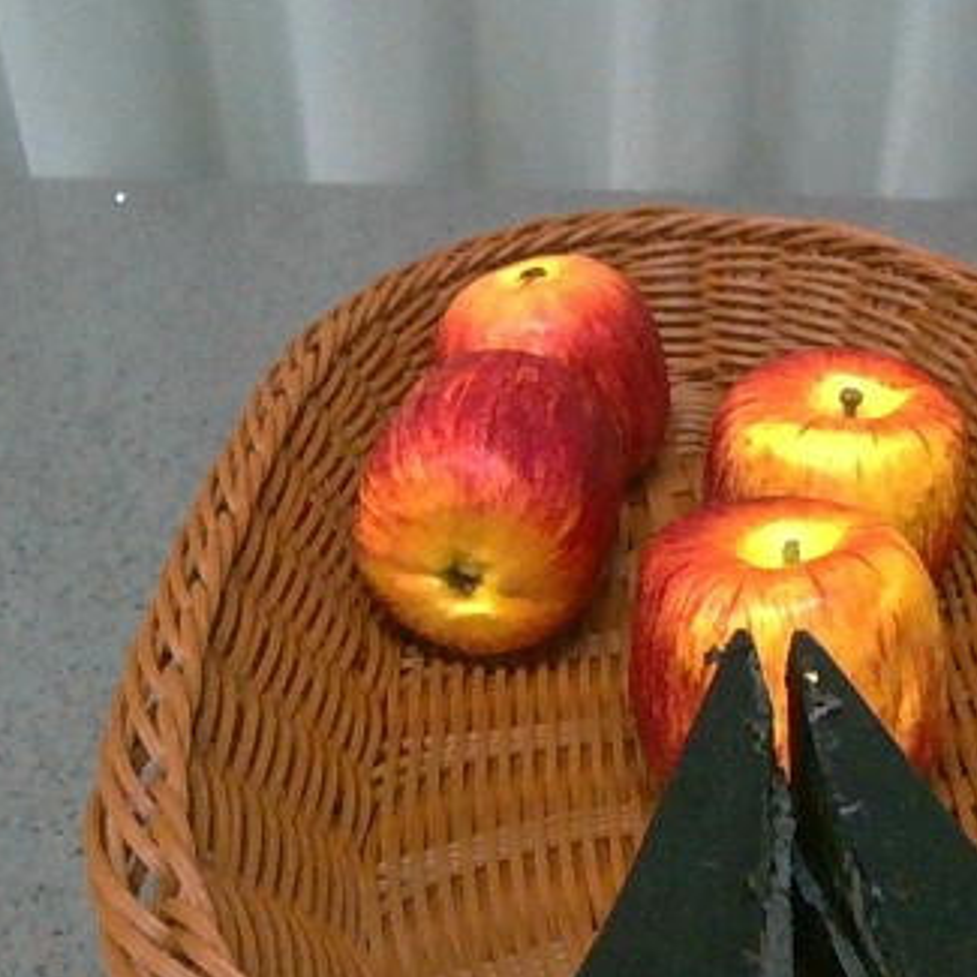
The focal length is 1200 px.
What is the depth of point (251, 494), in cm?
28.1
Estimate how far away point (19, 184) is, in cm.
62.8
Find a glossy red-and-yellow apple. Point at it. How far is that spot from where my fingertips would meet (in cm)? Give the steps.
Where the fingertips would meet: at (744, 652), depth: about 10.2 cm
Glossy red-and-yellow apple: at (563, 305), depth: about 33.9 cm
Ahead = object depth - fingertip depth = 33.9 - 10.2 = 23.7 cm
Right of the fingertips: about -3.0 cm
Down from the fingertips: about -4.8 cm
Straight-line distance = sqrt(ahead^2 + right^2 + down^2) = sqrt(23.7^2 + (-3.0)^2 + (-4.8)^2) = 24.4 cm
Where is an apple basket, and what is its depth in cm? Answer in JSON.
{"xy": [362, 840], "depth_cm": 25.6}
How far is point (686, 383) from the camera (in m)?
0.428
